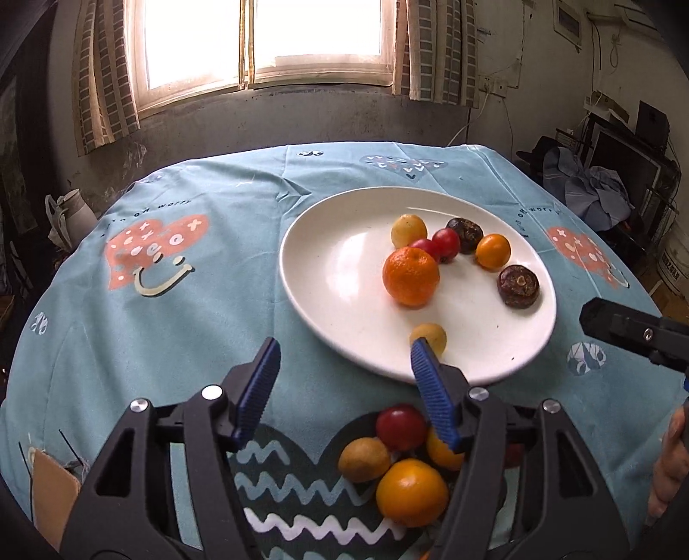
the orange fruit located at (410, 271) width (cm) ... 4.4
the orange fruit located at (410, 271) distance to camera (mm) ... 191
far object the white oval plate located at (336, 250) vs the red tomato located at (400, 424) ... white oval plate
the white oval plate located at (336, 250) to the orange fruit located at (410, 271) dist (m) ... 0.089
